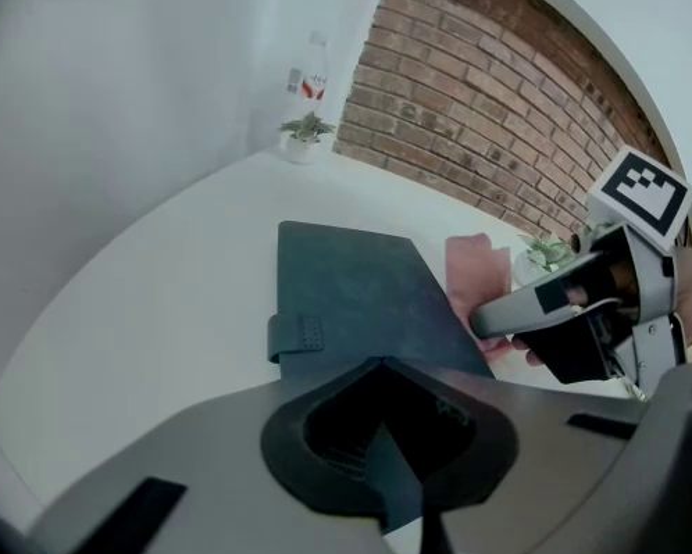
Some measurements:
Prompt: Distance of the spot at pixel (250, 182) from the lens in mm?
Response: Approx. 250 millimetres.

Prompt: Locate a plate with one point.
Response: No plate in this image.

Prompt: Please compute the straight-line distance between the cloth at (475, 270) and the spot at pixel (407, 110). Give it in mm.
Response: Approx. 584 millimetres.

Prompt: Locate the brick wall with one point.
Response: (492, 100)

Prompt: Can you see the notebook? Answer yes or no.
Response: Yes.

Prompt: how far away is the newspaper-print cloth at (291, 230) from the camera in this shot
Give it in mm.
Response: Newspaper-print cloth not found.

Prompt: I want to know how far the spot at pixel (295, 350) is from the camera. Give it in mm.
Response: Approx. 107 millimetres.

